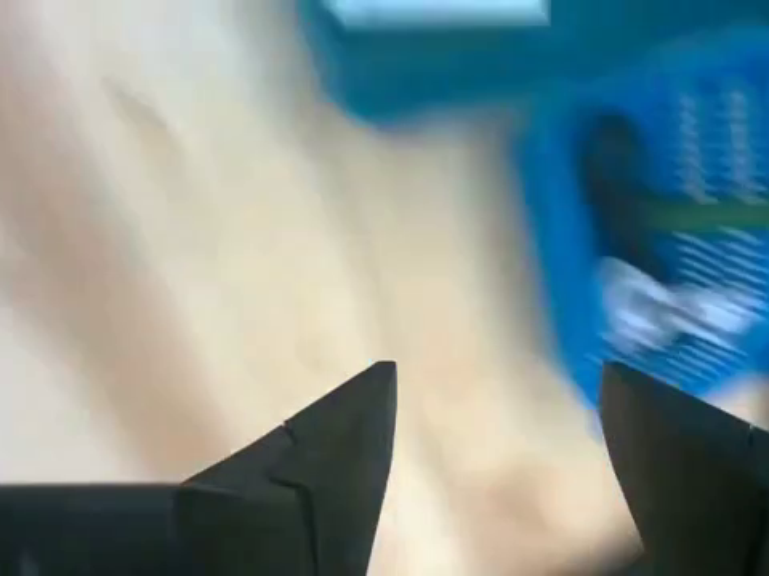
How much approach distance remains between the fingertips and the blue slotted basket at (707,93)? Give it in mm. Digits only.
137
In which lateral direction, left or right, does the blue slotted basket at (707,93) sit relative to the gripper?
right
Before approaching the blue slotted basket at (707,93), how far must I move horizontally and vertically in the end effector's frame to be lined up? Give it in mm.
right by 97, then up by 58
